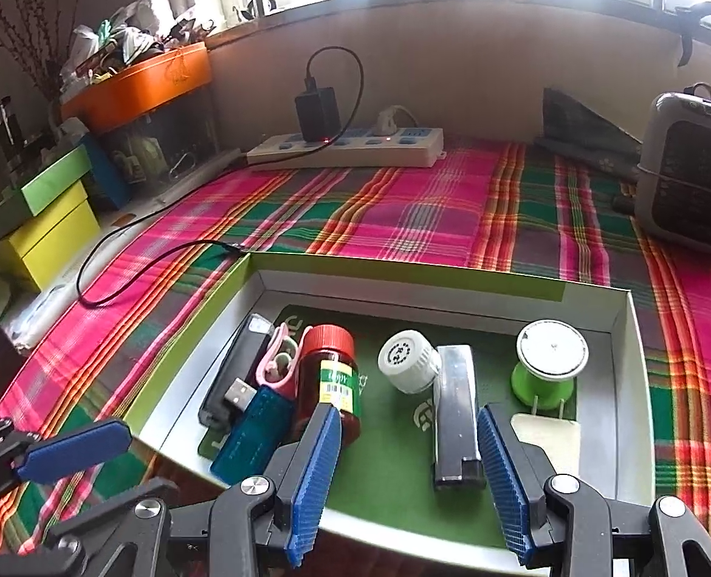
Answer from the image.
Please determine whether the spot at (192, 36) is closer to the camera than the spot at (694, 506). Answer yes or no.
No
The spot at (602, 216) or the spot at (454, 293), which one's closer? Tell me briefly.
It's the spot at (454, 293).
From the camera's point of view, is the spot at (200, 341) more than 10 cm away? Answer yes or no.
Yes
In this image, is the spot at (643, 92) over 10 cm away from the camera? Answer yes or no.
Yes
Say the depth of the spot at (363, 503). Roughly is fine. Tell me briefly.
I'd estimate 15 cm.
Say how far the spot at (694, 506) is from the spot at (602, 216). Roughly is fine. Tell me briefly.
I get 26 cm.
